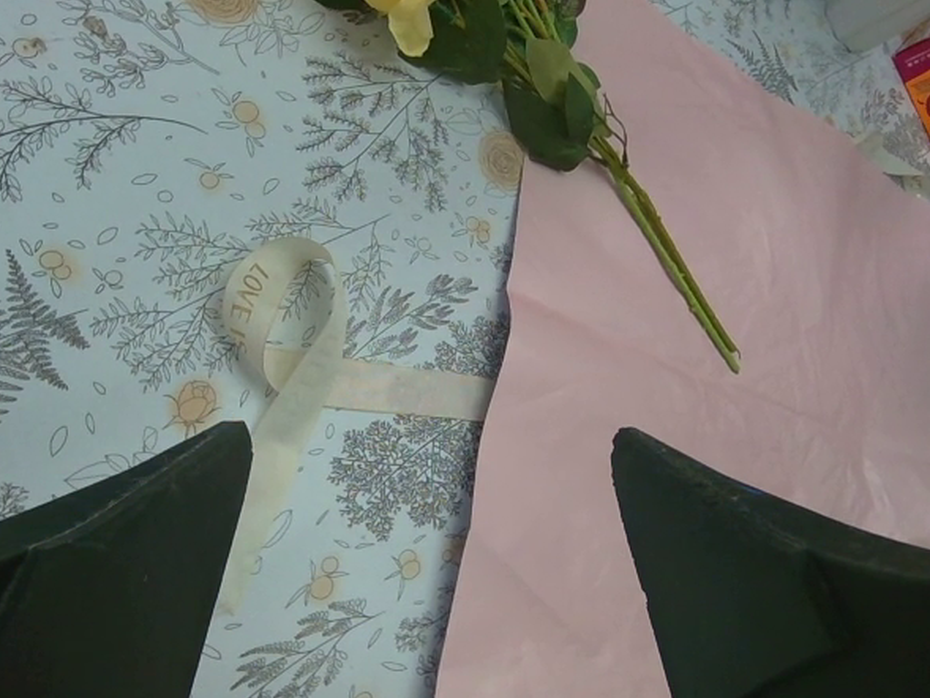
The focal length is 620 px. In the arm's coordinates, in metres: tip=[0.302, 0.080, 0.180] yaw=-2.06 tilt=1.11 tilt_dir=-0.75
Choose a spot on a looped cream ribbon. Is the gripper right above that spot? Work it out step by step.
Looped cream ribbon: at (311, 379)
Spot straight below the gripper: (268, 454)
Error right in the picture: about 0.016 m
Error up in the picture: about 0.036 m
Picture right, in the arm's axes = (cos(yaw), sin(yaw)) = (cos(-2.06), sin(-2.06)) = (-0.470, -0.883)
Picture up, in the arm's axes = (-sin(yaw), cos(yaw)) = (0.883, -0.470)
Move = error right * picture right + error up * picture up = 0.016 * (-0.470, -0.883) + 0.036 * (0.883, -0.470) = (0.024, -0.031) m
Goal = tip + move = (0.302, 0.080) + (0.024, -0.031) = (0.326, 0.049) m
Length of the move = sqrt(0.024^2 + (-0.031)^2) = 0.039 m
Lined up (within 0.02 m)? 0.039 >= 0.02, so no
